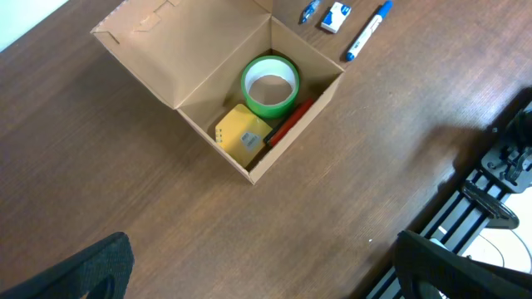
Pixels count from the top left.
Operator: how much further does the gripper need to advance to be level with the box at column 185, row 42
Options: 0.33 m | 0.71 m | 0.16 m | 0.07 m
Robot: 0.33 m
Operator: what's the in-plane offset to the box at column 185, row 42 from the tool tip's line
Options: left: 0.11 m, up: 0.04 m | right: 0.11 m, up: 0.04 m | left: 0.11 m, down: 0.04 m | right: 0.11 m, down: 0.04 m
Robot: left: 0.11 m, up: 0.04 m
